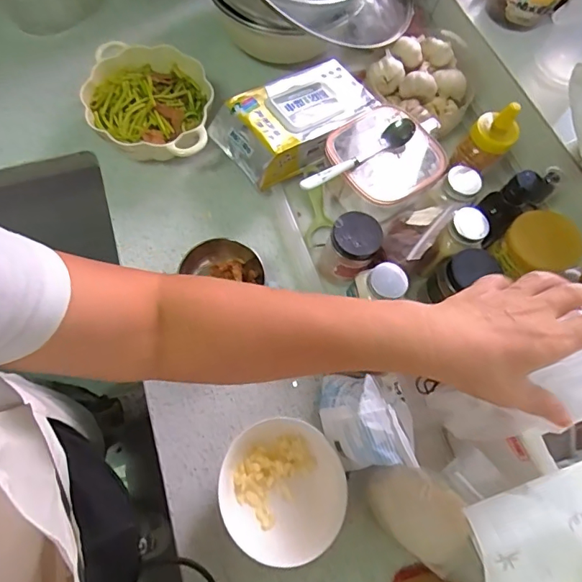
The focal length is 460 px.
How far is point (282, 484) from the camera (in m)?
0.455
